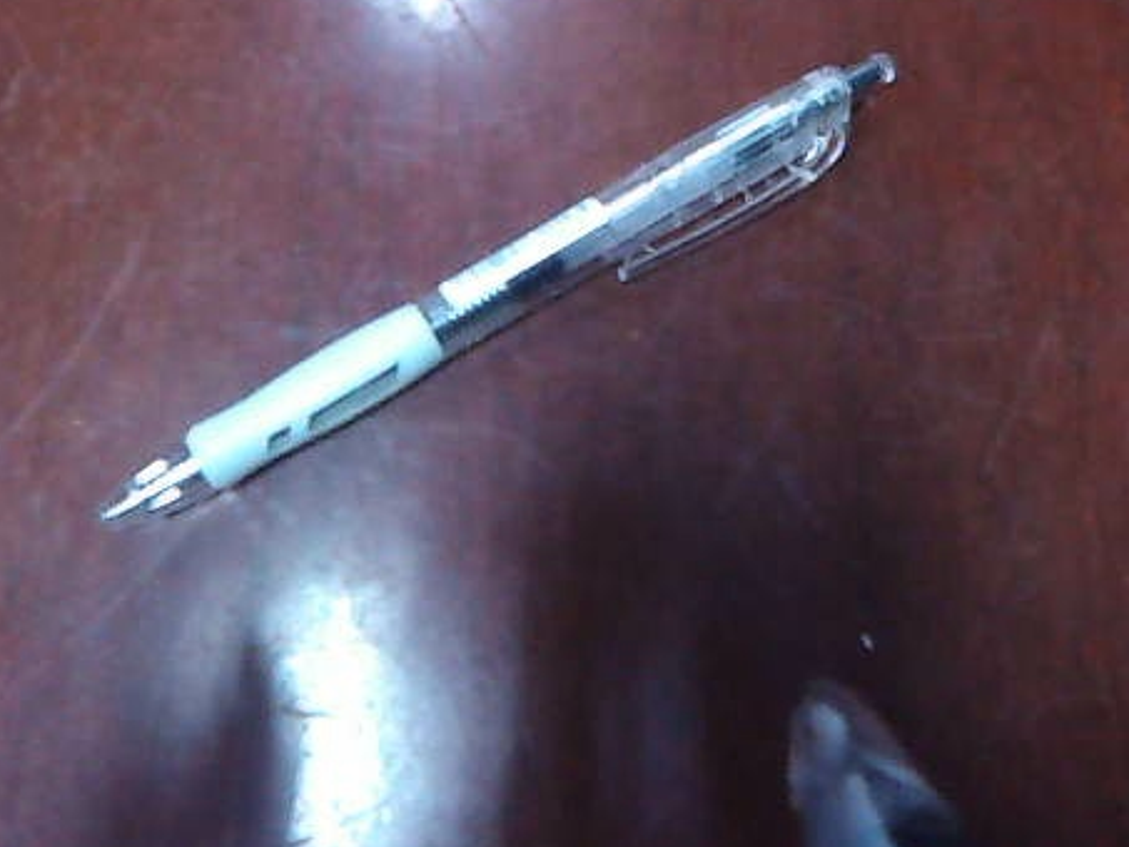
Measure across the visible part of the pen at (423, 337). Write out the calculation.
Physical size: about 13.8 cm
Opposite edges: (101, 511), (853, 106)
Size in pixels = sqrt((853 - 101)^2 + (511 - 106)^2) = 854 px
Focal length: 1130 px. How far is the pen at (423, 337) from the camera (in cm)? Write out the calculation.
Depth = focal length * physical size / size in pixels = 1130 * 13.8 / 854 = 18.3 cm
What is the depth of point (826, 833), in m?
0.083
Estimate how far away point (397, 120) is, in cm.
19.4
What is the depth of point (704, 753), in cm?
16.2
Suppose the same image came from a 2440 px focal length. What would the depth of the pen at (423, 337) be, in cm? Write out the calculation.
Depth = focal length * physical size / size in pixels = 2440 * 13.8 / 854 = 39.4 cm
